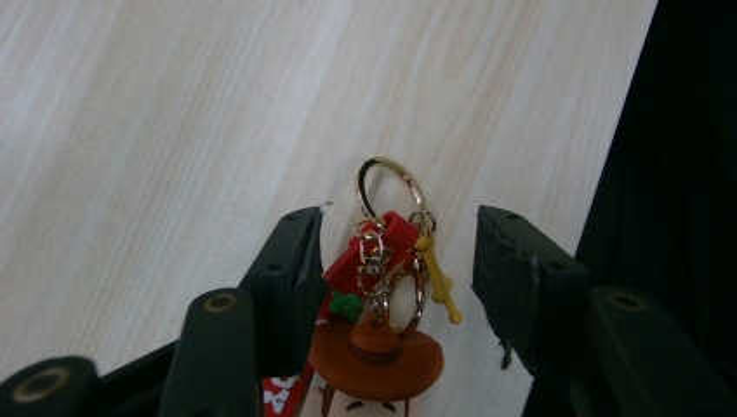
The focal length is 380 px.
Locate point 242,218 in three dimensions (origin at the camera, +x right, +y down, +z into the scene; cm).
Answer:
(-4.4, 0.3, 13.2)

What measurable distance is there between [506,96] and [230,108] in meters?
0.101

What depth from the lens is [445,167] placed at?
0.444ft

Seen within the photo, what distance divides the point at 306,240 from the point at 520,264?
0.046 meters

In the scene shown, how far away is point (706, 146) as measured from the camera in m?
0.186

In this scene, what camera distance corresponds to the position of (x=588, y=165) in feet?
0.447

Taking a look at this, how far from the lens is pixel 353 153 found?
135 millimetres

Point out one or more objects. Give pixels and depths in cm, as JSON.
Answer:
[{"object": "keychain", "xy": [383, 287], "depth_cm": 11.2}]

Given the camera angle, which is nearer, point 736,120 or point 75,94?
point 75,94

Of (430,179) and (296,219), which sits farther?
(430,179)

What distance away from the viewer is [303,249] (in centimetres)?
8.4

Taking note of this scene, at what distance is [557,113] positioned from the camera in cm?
13.8

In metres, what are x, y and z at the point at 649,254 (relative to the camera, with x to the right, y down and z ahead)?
(0.145, 0.024, 0.193)

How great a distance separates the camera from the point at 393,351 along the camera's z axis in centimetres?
10.3

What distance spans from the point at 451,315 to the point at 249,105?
9.9 cm

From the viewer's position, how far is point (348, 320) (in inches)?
4.55

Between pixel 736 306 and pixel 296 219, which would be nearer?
pixel 296 219

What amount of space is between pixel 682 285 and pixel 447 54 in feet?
0.556
